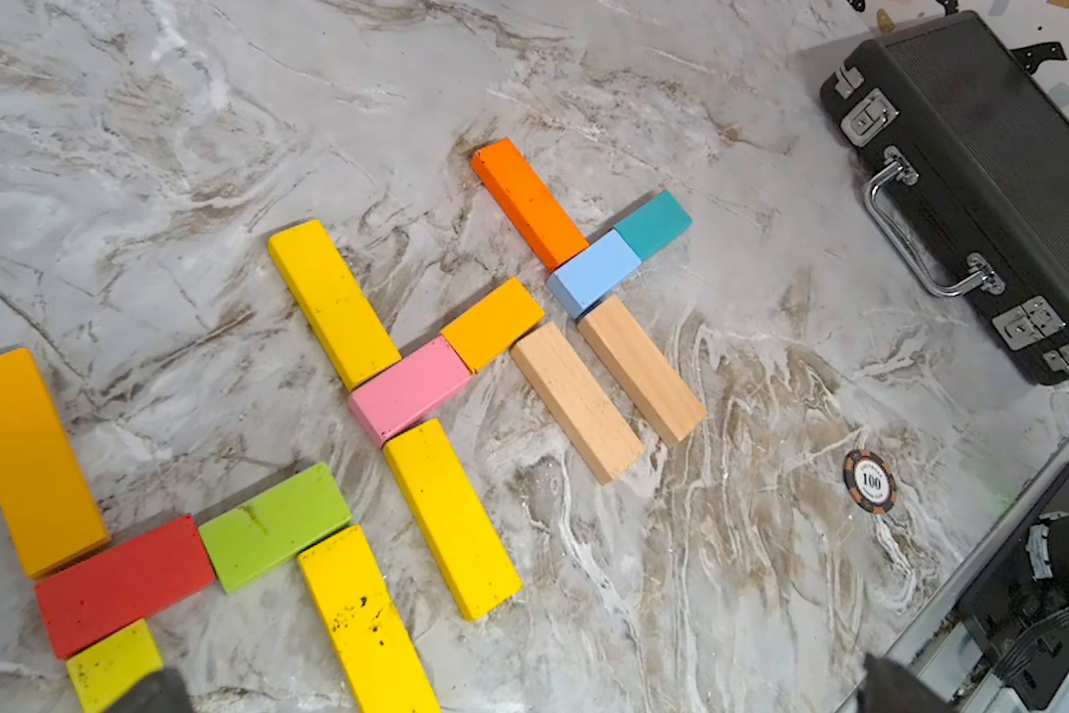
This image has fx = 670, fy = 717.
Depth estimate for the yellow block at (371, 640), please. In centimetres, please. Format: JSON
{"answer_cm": 29.5}
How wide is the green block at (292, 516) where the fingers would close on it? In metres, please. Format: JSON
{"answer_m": 0.031}
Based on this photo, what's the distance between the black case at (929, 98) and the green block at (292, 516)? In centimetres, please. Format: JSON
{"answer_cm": 55.4}
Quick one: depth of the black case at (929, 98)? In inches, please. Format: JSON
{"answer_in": 21.3}
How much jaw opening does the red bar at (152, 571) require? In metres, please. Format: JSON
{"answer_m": 0.029}
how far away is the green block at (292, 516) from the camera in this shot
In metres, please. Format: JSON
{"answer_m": 0.306}
